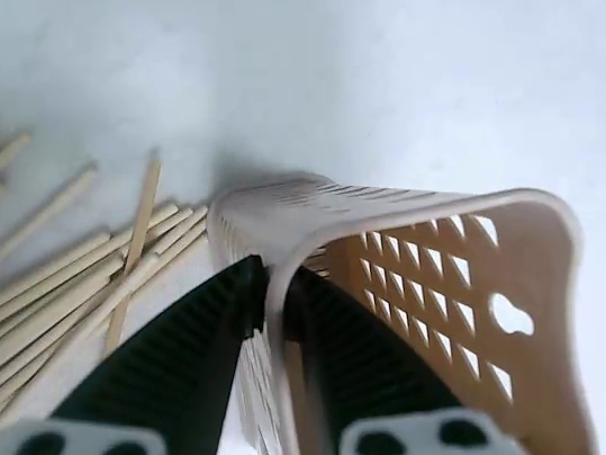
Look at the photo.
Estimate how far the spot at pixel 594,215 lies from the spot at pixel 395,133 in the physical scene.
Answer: Roughly 14.3 cm in a straight line.
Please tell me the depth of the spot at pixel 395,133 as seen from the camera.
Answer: 27.4 cm or so.
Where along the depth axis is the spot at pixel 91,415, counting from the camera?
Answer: Approximately 8.3 cm.
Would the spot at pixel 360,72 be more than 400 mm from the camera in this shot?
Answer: no
